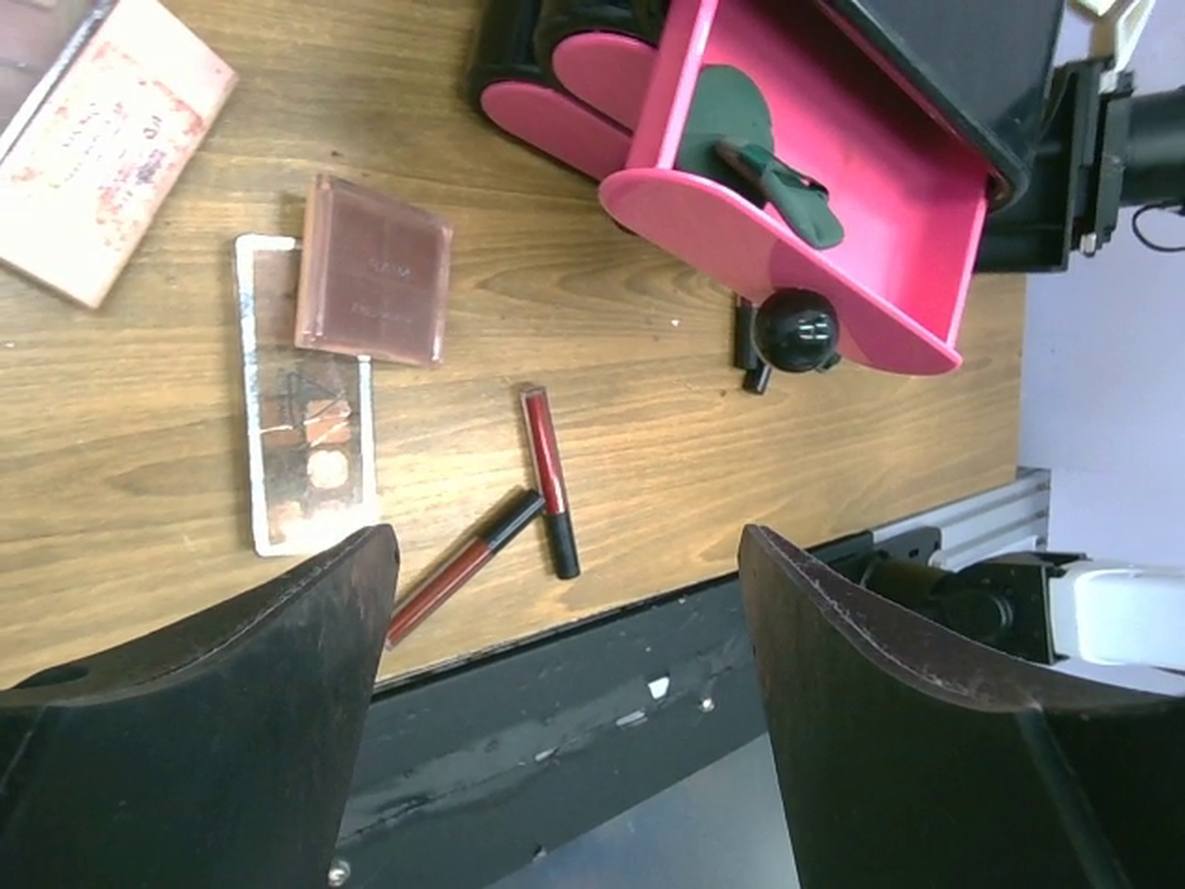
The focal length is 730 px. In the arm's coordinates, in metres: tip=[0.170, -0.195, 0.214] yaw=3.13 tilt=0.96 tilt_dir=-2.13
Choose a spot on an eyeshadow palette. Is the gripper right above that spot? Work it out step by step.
Eyeshadow palette: at (310, 406)
Going straight down, the gripper lands at: (305, 462)
Offset right in the picture ≈ 0.003 m
Offset up in the picture ≈ 0.023 m
Picture right, in the arm's axes = (cos(yaw), sin(yaw)) = (cos(3.13), sin(3.13)) = (-1.000, 0.012)
Picture up, in the arm's axes = (-sin(yaw), cos(yaw)) = (-0.012, -1.000)
Move = offset right × picture right + offset up × picture up = 0.003 × (-1.000, 0.012) + 0.023 × (-0.012, -1.000) = (-0.003, -0.023) m
New position = tip + move = (0.170, -0.195) + (-0.003, -0.023) = (0.167, -0.218) m
Length of the move = √((-0.003)² + (-0.023)²) = 0.023 m
Lined up (within 0.02 m)? 0.023 ≥ 0.02, so no
